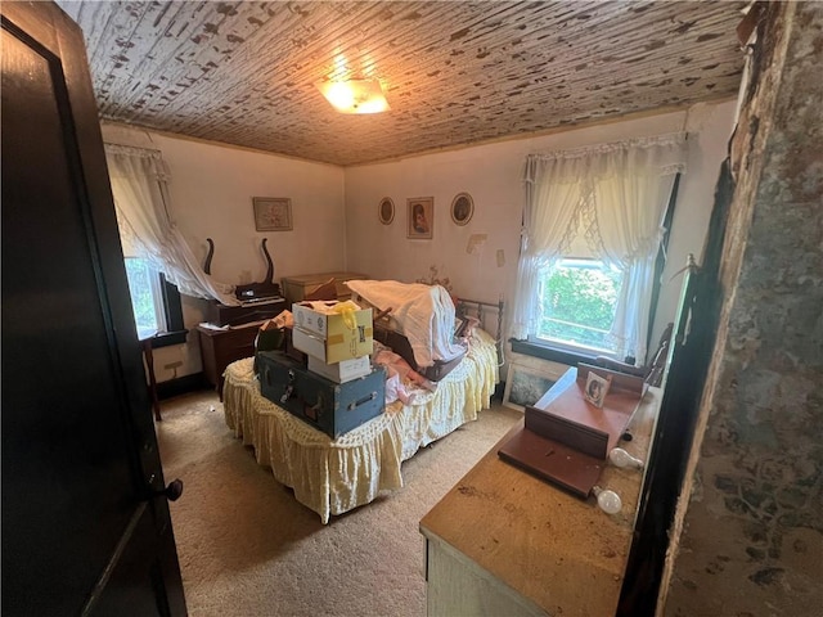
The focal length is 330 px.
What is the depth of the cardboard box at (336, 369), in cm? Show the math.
Endpoints: (308, 369), (371, 369)
Real size ~ 32.5 cm
Apparent size = 371 - 308 = 63 px
Depth = focal length * real size / apparent size = 330 * 32.5 / 63 = 170.2 cm
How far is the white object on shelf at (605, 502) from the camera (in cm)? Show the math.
Endpoints: (596, 501), (621, 501)
Real size ~ 7.5 cm
Apparent size = 621 - 596 = 25 px
Depth = focal length * real size / apparent size = 330 * 7.5 / 25 = 99.0 cm
